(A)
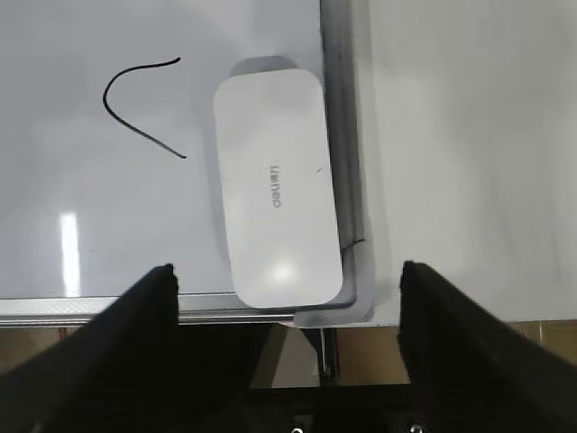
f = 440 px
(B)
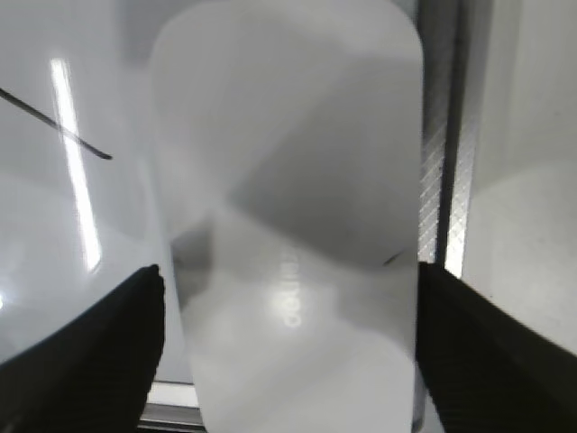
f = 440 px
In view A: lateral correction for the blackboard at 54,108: Left
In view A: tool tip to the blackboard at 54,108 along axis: 7.4 inches
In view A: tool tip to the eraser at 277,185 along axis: 4.6 inches
